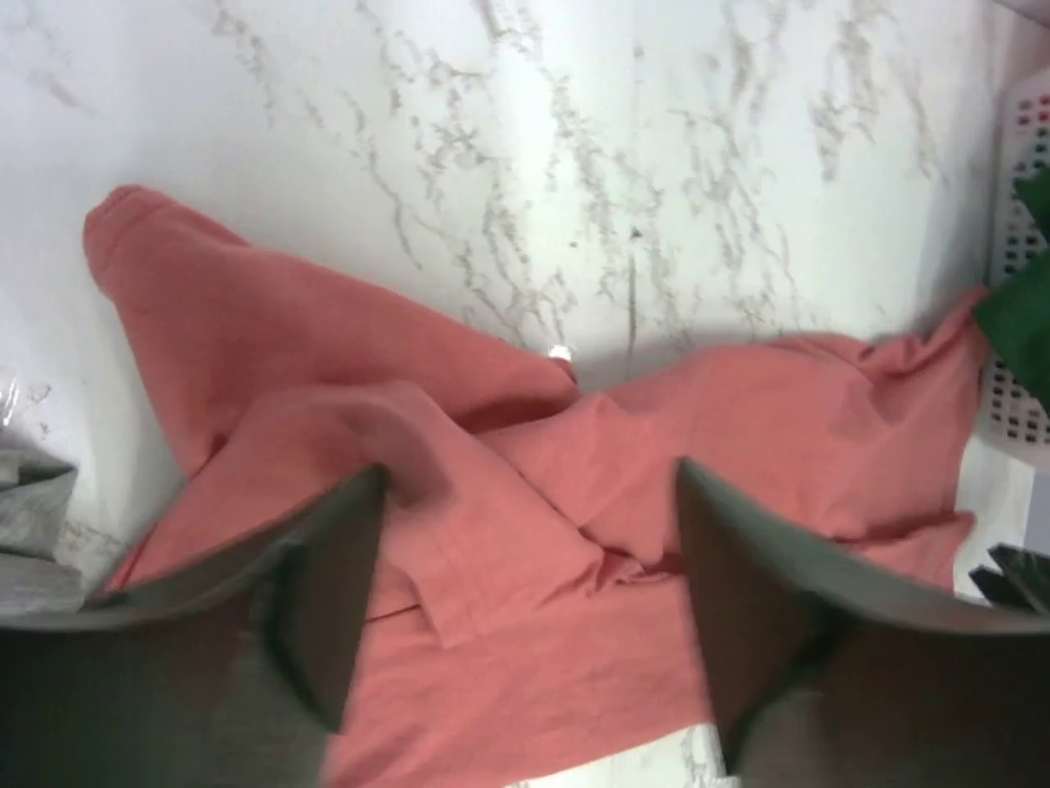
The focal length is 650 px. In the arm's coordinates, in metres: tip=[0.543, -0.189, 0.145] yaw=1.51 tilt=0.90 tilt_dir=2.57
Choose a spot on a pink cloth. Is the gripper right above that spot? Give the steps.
Pink cloth: at (530, 649)
Where the gripper would land: (421, 433)
Offset right in the image ≈ 0.080 m
Offset up in the image ≈ -0.127 m
Image right, in the arm's axes = (cos(yaw), sin(yaw)) = (cos(1.51), sin(1.51)) = (0.061, 0.998)
Image up, in the arm's axes = (-sin(yaw), cos(yaw)) = (-0.998, 0.061)
Move = offset right · image right + offset up · image up = 0.080 · (0.061, 0.998) + (-0.127) · (-0.998, 0.061) = (0.132, 0.072) m
Target = tip + move = (0.543, -0.189) + (0.132, 0.072) = (0.675, -0.117) m
Distance to move = √(0.132² + 0.072²) = 0.150 m
Lined up (within 0.02 m)? 0.150 ≥ 0.02, so no
